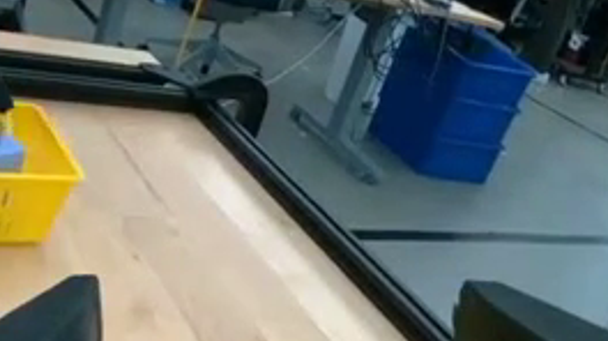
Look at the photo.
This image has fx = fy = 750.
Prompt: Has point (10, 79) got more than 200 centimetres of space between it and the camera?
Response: nope

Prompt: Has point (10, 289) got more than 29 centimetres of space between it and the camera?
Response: yep

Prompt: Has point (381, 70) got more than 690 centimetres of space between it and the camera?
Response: nope

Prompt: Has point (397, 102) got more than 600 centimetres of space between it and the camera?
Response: nope

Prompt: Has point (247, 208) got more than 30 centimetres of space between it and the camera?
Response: yep

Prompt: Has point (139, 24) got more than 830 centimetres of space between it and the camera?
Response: nope

